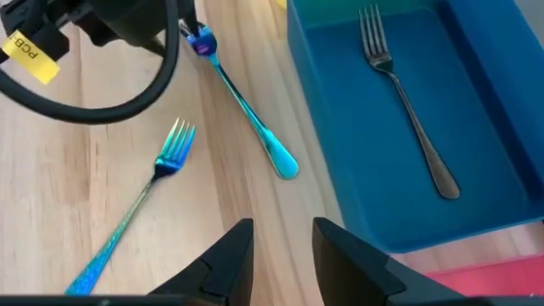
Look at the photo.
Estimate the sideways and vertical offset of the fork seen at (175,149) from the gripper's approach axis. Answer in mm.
It's 86 mm left and 24 mm down.
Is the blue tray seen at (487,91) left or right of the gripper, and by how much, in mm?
It's 210 mm right.
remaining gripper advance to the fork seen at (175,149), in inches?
Around 7.2 in to go.
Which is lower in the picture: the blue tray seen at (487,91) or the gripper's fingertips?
In the picture, the gripper's fingertips appear lower than the blue tray seen at (487,91).
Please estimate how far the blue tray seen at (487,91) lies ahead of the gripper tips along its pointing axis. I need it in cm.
I'd say 21.4 cm.
